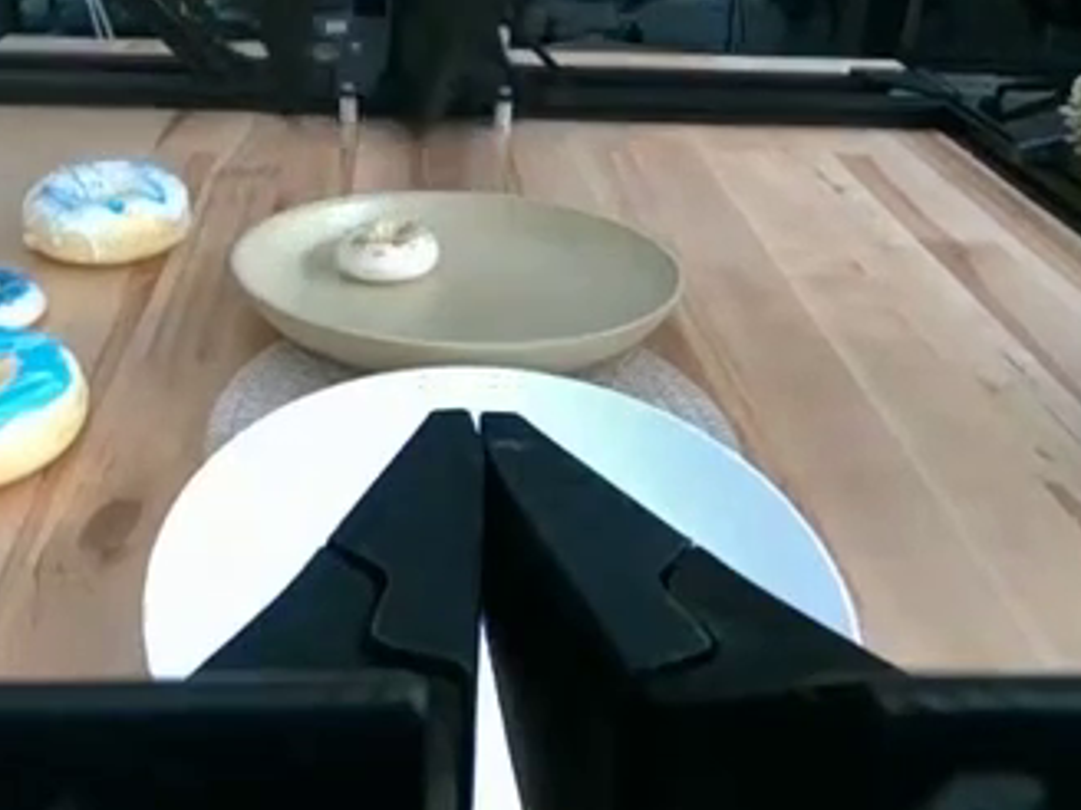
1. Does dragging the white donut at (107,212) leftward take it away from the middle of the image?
yes
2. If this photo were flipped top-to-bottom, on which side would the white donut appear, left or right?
left
